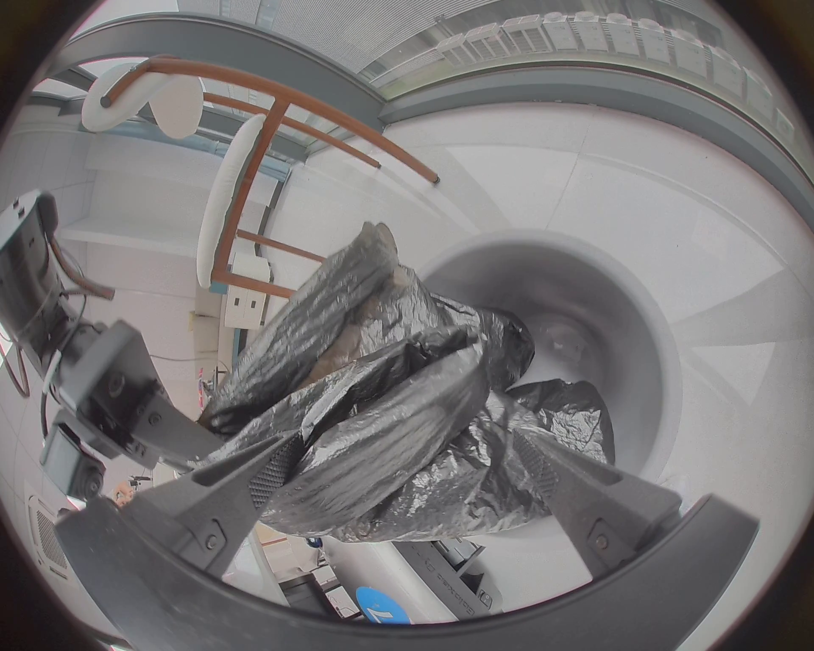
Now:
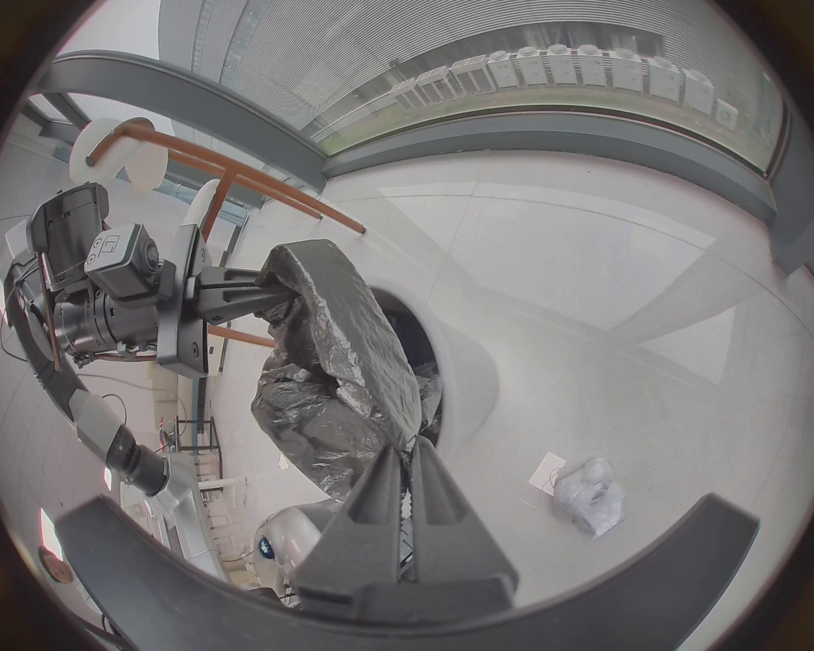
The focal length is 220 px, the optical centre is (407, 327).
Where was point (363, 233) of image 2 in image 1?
[435, 183]
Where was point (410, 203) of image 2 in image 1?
[498, 152]
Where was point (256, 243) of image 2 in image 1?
[300, 199]
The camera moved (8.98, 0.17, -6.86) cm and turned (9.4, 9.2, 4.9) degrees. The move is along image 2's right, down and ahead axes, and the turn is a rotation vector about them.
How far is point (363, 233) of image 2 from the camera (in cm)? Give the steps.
Match in image 1: (435, 183)
Lens distortion: too large to triangulate
Depth ≈ 60.7 cm
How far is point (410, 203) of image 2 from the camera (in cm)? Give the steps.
Match in image 1: (498, 152)
Lens distortion: too large to triangulate
Depth ≈ 51.8 cm
